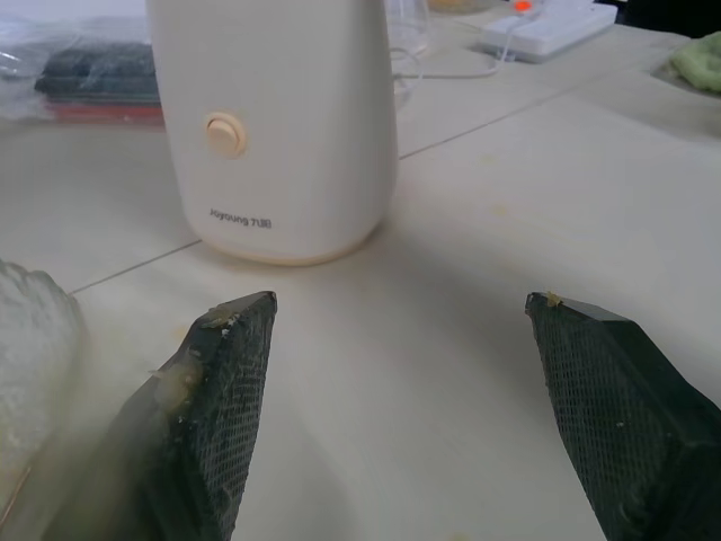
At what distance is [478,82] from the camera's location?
1.534 ft

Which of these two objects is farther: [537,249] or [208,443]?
[537,249]

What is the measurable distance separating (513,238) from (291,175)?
13.9cm

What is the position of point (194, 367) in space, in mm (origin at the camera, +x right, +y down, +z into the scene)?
(-24, 14, 64)

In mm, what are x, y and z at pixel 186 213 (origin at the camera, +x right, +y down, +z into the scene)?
(-102, -35, 261)

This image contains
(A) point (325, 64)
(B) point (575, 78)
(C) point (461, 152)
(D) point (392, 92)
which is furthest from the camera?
(B) point (575, 78)

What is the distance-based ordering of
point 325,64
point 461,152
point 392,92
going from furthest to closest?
point 461,152, point 392,92, point 325,64

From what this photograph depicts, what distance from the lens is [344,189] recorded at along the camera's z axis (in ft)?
0.770

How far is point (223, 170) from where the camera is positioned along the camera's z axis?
0.222 metres

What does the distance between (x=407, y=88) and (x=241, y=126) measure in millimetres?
300

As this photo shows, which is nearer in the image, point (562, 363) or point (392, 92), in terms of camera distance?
point (562, 363)

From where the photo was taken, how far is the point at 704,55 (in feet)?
1.412

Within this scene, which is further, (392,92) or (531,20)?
(531,20)

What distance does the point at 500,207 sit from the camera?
294mm

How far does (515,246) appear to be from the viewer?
10.36 inches

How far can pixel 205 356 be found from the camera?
6.7 cm

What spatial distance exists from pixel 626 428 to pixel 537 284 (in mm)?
180

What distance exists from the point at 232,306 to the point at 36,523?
128mm

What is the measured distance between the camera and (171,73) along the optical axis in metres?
0.203

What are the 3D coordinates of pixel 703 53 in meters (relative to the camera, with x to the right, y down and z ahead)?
(0.343, -0.219, 0.434)

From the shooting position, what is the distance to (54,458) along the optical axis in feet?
0.535

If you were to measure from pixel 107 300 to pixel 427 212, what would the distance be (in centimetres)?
20.1
